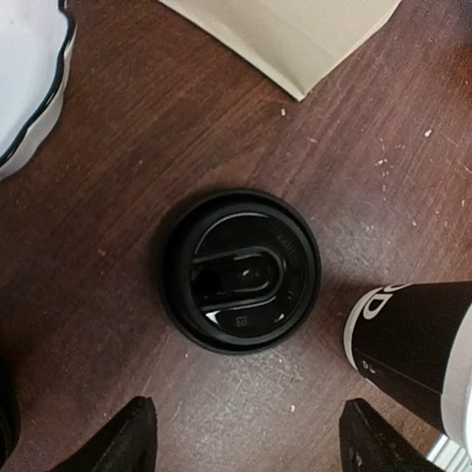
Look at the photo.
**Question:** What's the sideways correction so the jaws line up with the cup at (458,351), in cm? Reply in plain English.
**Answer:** The TCP must translate sideways to align with the cup at (458,351), by 7.7cm right.

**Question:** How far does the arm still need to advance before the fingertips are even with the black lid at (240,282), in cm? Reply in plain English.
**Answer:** The forward distance from the fingertips along the tool axis to the black lid at (240,282) is 8.1cm.

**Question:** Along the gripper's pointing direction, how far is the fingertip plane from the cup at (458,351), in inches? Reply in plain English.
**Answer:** Along the tool axis, the cup at (458,351) sits beyond the tool tip by 0.5in.

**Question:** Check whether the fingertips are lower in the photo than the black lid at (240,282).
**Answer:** Yes.

